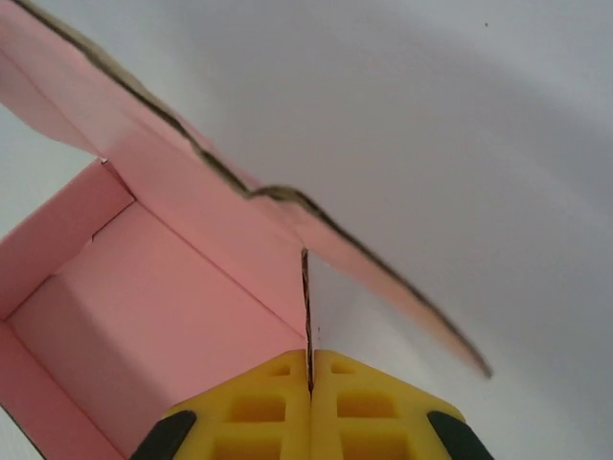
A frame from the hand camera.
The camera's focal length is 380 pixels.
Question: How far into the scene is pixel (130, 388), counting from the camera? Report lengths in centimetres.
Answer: roughly 21.4cm

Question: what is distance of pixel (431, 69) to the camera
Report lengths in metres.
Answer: roughly 0.229m

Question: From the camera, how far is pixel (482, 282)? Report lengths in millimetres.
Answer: roughly 185mm

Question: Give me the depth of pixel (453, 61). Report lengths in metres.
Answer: roughly 0.227m

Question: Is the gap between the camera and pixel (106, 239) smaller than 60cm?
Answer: yep

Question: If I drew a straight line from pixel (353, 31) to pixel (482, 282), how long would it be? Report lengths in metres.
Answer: roughly 0.185m

